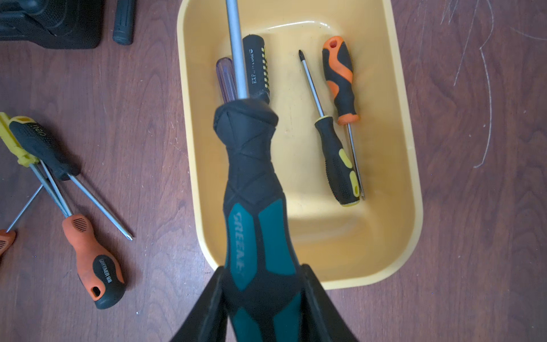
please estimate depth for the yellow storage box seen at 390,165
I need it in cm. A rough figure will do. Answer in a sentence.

The yellow storage box seen at 390,165 is at a depth of 15 centimetres.

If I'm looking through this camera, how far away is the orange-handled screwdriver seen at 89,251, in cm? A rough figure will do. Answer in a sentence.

The range from the camera to the orange-handled screwdriver seen at 89,251 is 20 centimetres.

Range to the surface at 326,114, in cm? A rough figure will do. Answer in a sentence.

The photo places the surface at 326,114 at a depth of 20 centimetres.

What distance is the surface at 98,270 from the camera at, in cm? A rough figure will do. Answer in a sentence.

From the look of it, the surface at 98,270 is 19 centimetres from the camera.

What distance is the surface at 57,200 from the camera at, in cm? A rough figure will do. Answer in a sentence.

The camera is separated from the surface at 57,200 by 22 centimetres.

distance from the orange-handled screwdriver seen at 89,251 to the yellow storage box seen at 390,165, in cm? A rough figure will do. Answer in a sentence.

Measured point to point, the orange-handled screwdriver seen at 89,251 and the yellow storage box seen at 390,165 are 30 centimetres apart.

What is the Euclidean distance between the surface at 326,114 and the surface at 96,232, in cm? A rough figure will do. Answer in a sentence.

Between the surface at 326,114 and the surface at 96,232, the distance is 29 centimetres.

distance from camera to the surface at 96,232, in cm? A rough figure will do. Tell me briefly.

The surface at 96,232 sits 22 centimetres from the camera.

